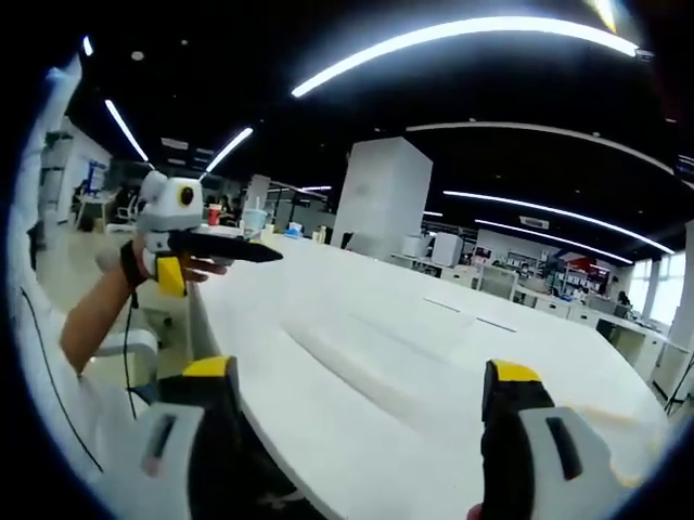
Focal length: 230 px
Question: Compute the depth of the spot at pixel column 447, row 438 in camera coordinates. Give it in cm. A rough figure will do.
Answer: 14

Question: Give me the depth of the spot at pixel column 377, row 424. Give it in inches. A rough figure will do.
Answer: 6

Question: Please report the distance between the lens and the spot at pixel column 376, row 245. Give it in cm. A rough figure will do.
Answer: 331

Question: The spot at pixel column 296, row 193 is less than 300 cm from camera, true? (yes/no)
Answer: no

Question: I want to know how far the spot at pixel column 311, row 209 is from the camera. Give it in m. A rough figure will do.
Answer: 4.98

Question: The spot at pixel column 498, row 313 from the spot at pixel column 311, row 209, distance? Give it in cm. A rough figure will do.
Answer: 481

